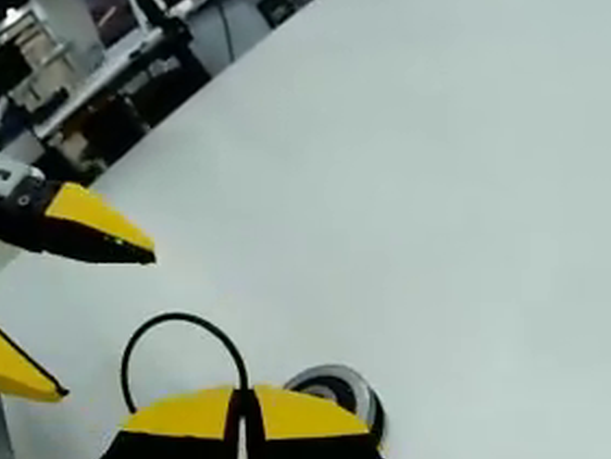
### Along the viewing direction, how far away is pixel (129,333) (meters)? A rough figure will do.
It's roughly 0.27 meters from the lens.

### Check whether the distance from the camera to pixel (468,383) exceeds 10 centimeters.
Yes.

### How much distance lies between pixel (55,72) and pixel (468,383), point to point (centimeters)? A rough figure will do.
My estimate is 393 centimeters.

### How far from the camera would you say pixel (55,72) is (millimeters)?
Roughly 3205 millimeters from the viewpoint.

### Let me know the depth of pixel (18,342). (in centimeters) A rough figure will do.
The camera is 34 centimeters from pixel (18,342).

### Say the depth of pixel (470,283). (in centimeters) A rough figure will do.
Roughly 19 centimeters.

